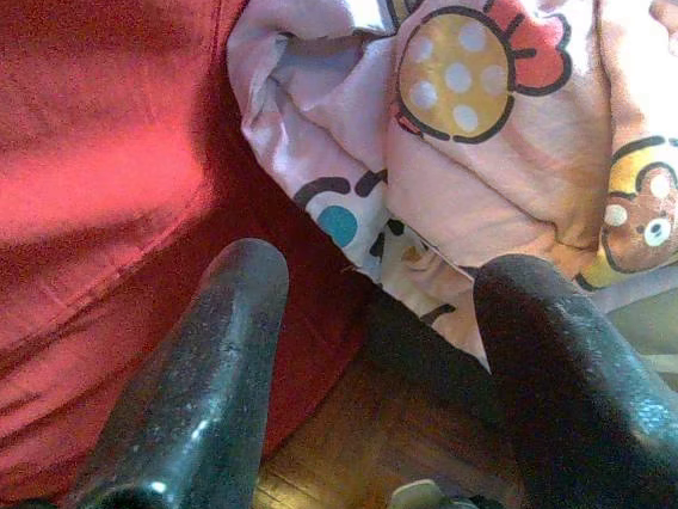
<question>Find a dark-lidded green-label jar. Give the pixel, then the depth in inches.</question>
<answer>Can't see any dark-lidded green-label jar.</answer>
<question>distance from the point at (478,474) to the point at (85,355)? A rough figure will do.</question>
<answer>20 inches.</answer>
<question>Locate any blanket with one point.</question>
<answer>(487,116)</answer>
